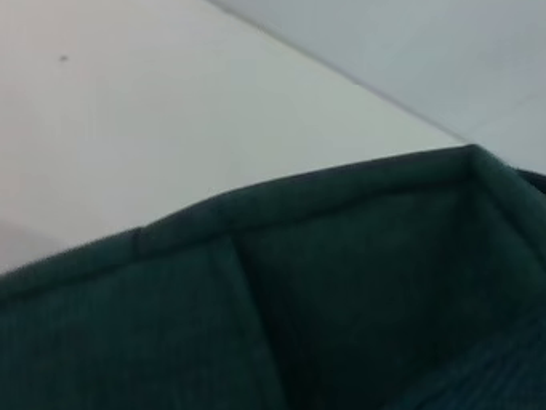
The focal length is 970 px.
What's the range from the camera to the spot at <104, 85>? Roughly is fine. I'd estimate 17 in.
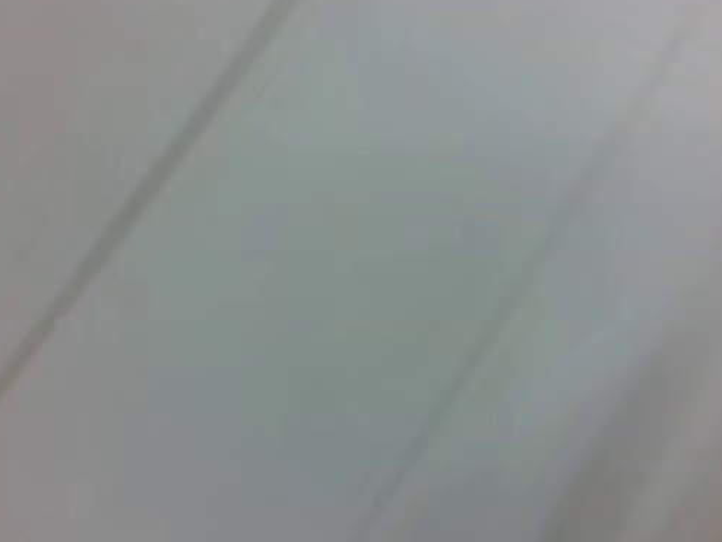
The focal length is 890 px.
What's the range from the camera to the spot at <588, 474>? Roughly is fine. I'd estimate 41 in.
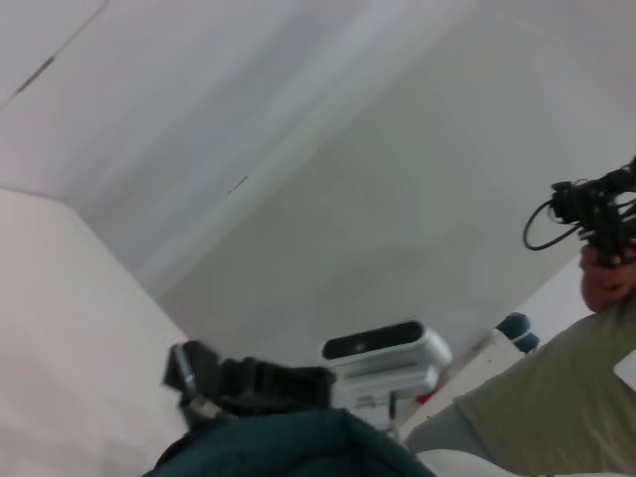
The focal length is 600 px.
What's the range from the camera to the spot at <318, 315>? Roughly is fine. I'd estimate 62 in.
